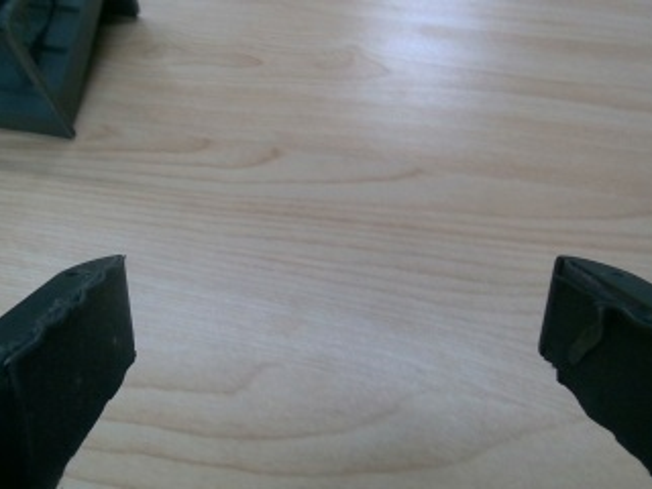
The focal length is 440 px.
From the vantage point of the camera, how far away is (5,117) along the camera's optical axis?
0.197m

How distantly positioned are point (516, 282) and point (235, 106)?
5.92 inches

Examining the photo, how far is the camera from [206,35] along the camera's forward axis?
24.0cm

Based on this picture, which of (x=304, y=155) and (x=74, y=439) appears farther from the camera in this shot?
(x=304, y=155)

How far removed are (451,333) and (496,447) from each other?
4.0 centimetres

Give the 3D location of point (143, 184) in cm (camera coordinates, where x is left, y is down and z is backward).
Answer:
(8.2, -2.7, -19.4)

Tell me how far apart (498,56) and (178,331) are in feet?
0.692

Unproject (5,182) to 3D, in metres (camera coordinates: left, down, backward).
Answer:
(0.147, -0.028, -0.192)

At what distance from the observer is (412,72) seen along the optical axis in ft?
0.758

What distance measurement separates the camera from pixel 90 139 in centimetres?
20.4

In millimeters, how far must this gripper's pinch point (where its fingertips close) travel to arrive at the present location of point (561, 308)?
51

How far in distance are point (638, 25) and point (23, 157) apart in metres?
0.327

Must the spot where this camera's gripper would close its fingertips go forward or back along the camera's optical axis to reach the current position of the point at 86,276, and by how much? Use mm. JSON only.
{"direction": "back", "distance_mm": 36}

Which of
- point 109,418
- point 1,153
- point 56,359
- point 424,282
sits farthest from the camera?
point 1,153

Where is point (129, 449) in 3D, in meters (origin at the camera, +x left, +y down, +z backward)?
(0.067, 0.069, -0.145)

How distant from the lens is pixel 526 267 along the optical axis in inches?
7.17

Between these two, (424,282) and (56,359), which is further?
(424,282)

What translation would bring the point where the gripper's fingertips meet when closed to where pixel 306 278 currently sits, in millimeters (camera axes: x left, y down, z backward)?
(10, 7, -64)

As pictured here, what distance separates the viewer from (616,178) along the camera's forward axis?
20.4cm

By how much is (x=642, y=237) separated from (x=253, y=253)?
16.1cm

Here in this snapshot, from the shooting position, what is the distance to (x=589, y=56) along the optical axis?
0.240m

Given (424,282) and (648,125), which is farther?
(648,125)

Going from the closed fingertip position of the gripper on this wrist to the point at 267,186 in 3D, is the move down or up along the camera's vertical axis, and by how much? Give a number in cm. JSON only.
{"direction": "up", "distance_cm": 3.2}

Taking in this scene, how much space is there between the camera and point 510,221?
19.2 centimetres

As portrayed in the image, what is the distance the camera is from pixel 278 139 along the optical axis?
0.208 meters

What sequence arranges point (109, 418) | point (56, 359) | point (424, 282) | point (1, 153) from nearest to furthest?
point (56, 359) < point (109, 418) < point (424, 282) < point (1, 153)

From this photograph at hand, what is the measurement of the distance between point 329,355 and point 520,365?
0.227ft
